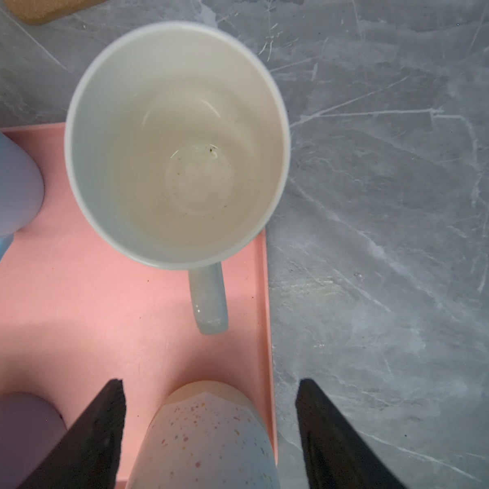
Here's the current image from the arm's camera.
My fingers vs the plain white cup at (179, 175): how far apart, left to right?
left by 2.3 cm
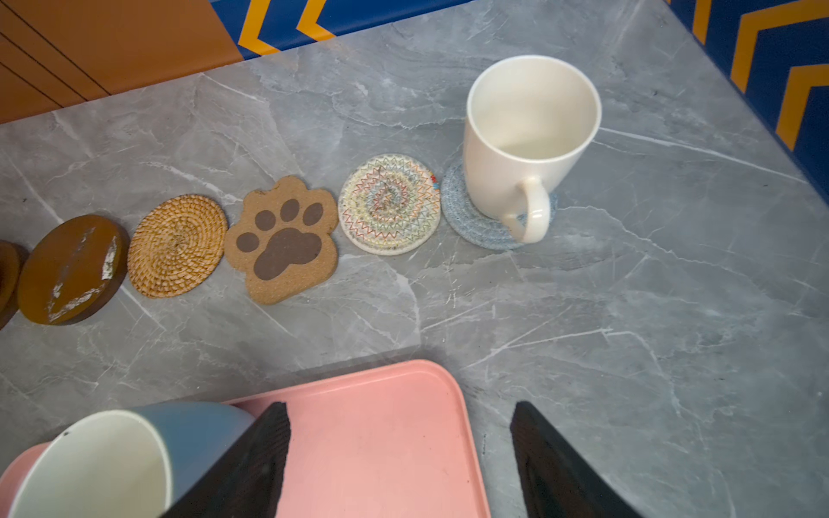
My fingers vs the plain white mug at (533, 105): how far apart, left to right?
right by 10.2 cm
